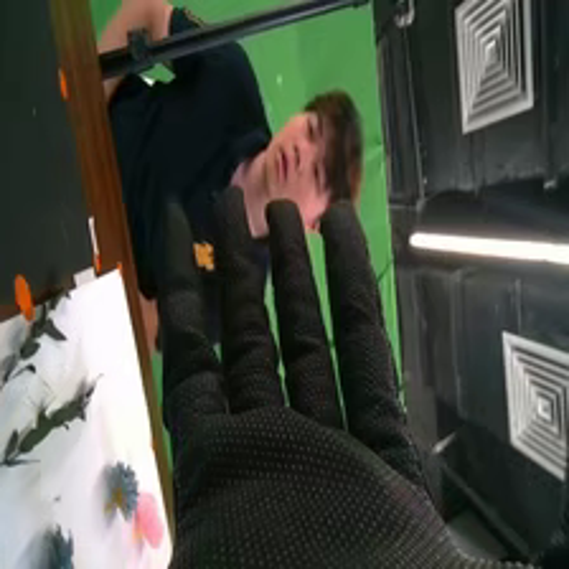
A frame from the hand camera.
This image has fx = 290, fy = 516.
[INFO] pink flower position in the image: (151, 519)
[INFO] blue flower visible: yes
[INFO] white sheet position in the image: (77, 420)
